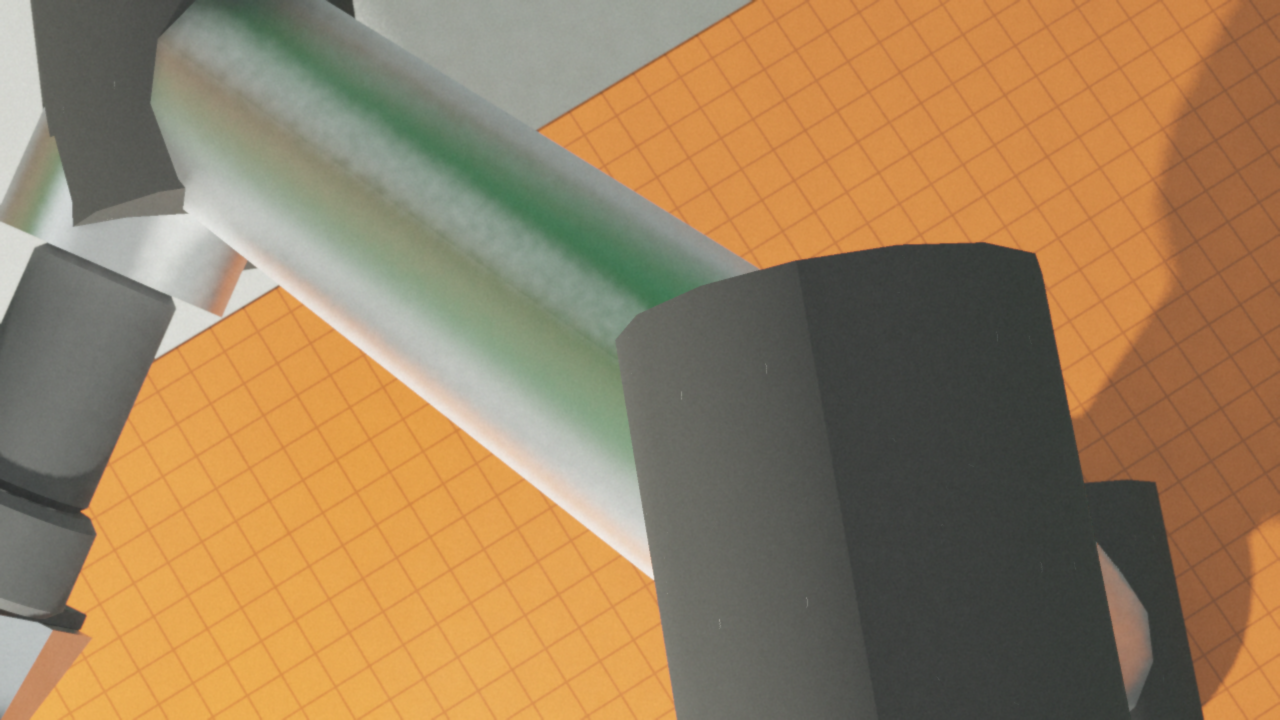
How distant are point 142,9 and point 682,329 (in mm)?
280

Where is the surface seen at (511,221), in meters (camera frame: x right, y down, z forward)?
(-0.032, -0.035, 0.678)

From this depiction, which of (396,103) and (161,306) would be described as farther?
(161,306)

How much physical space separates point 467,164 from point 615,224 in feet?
0.177

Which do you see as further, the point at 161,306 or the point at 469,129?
the point at 161,306

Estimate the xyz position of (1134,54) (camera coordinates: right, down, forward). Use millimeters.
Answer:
(218, -135, 1188)

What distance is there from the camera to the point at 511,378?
2.158 feet

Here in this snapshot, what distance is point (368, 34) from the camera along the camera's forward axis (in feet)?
2.566

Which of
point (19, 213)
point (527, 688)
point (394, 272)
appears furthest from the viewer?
point (527, 688)

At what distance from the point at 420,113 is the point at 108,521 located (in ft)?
1.539

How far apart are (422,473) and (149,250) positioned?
350 mm

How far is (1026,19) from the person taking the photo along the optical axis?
1191mm

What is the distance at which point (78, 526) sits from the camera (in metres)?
0.831

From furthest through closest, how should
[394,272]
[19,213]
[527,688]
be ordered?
[527,688], [19,213], [394,272]

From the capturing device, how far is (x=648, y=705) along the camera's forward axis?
3.696ft

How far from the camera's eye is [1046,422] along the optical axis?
591 millimetres

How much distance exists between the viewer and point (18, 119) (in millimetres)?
1989

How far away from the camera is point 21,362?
82.2 cm

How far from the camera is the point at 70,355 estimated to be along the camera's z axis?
2.695 feet

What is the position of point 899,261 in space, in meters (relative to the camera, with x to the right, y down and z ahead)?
(0.056, -0.021, 0.579)

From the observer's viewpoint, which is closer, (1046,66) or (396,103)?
(396,103)

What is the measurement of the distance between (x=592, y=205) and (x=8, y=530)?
243 millimetres

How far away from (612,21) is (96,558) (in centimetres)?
94.9
